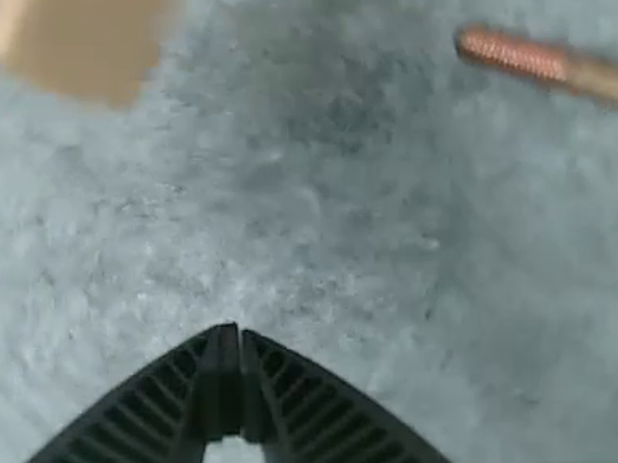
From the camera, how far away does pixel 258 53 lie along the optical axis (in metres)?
0.206

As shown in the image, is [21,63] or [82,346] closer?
[21,63]

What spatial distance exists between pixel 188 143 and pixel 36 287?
6.5 cm

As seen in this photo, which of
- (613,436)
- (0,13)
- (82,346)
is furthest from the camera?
(82,346)

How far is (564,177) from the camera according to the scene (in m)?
0.190

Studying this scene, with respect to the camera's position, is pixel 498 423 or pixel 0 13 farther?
pixel 498 423

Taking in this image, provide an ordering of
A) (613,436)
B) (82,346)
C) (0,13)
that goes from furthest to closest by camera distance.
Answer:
(82,346)
(613,436)
(0,13)

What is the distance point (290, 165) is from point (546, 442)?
0.329 ft

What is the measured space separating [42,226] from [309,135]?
3.44 inches

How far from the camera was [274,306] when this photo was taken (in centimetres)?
20.5

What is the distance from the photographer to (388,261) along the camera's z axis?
19.9 centimetres

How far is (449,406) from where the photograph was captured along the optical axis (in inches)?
7.73

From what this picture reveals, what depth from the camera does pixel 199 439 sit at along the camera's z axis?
11.3 centimetres

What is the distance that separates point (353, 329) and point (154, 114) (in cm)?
8.6

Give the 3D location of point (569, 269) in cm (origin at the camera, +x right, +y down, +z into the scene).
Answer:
(6.7, 1.0, 19.0)

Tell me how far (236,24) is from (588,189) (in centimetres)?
10.7

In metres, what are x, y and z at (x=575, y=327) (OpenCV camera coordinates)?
(0.069, 0.025, 0.190)

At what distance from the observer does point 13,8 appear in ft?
0.489

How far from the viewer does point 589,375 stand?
0.621 ft

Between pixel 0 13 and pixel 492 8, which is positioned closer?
pixel 0 13

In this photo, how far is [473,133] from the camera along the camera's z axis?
0.195 meters

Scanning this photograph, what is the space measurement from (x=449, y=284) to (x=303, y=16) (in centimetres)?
8.5

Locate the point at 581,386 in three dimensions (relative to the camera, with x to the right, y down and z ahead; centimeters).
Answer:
(7.0, 4.0, 19.0)
